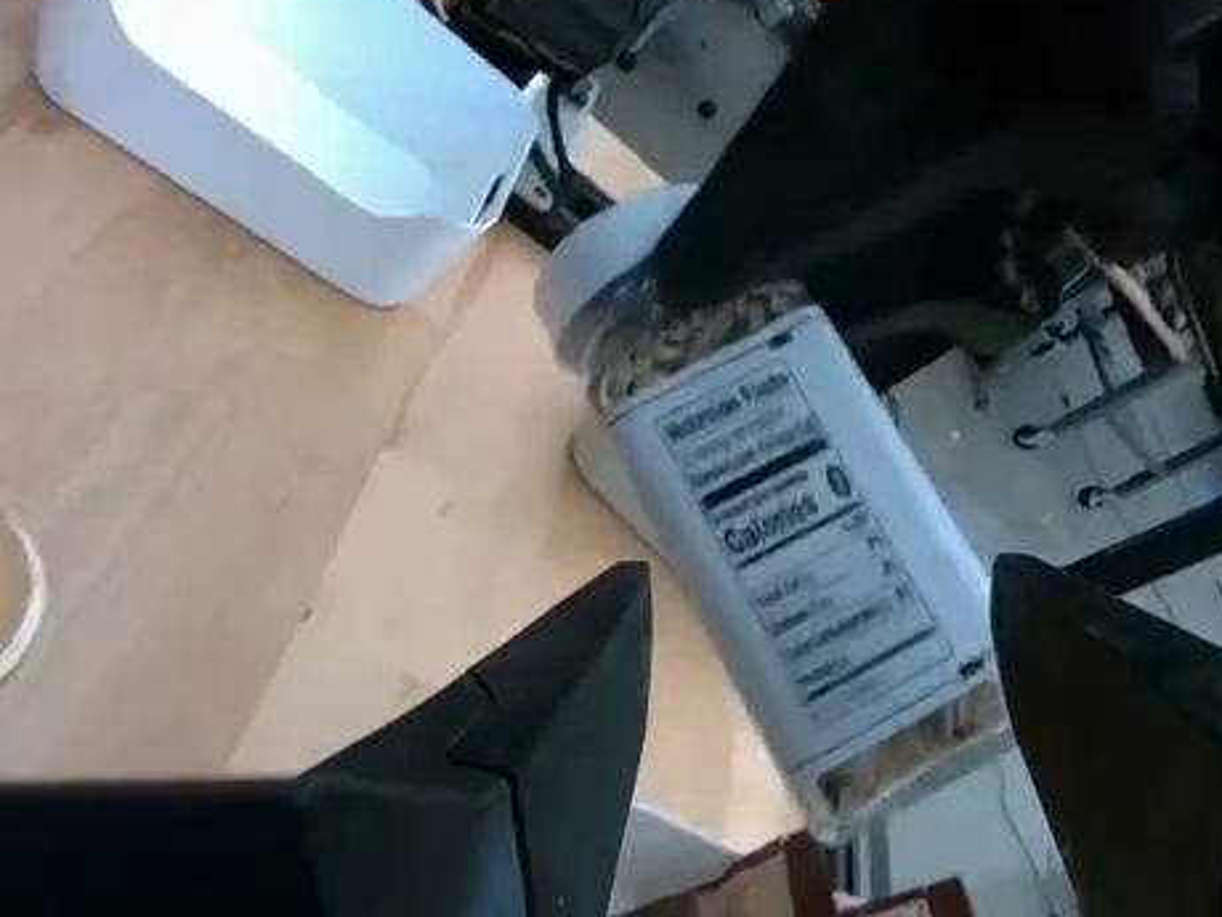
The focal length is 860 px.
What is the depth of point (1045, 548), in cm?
340.8
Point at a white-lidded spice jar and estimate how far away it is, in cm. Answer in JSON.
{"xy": [824, 562], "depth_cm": 13.2}
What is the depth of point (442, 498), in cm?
40.5
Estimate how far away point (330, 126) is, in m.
0.459
